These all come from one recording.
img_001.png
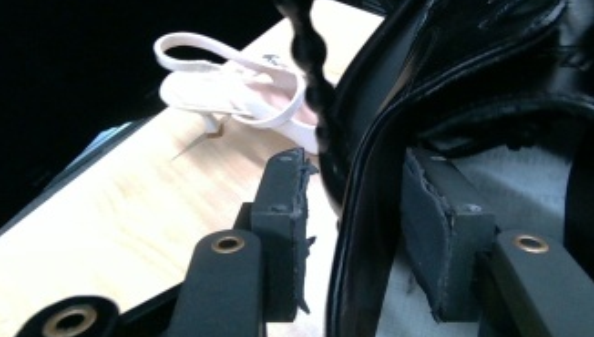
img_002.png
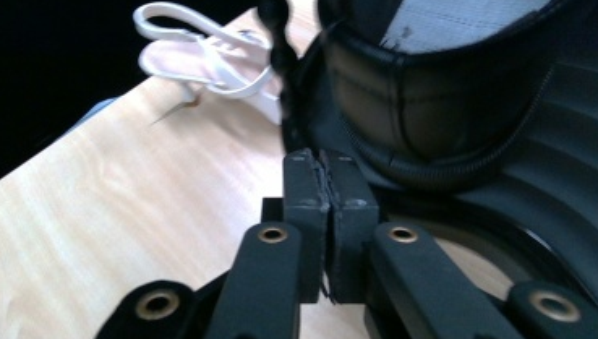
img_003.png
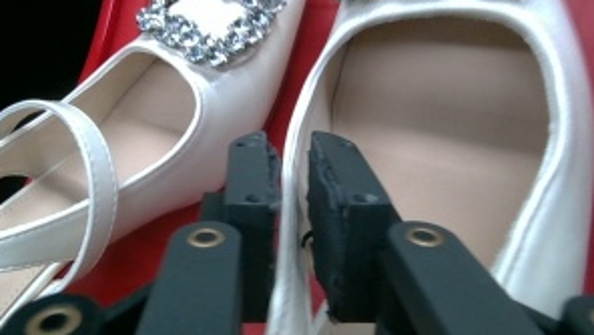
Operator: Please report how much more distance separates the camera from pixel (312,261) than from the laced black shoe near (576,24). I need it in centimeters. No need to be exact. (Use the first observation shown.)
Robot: 22 centimetres
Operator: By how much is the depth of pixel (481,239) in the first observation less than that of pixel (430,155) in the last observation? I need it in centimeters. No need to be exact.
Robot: 7 centimetres
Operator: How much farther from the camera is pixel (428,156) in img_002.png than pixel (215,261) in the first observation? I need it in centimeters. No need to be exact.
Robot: 6 centimetres
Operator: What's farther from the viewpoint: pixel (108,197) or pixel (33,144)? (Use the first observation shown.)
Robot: pixel (33,144)
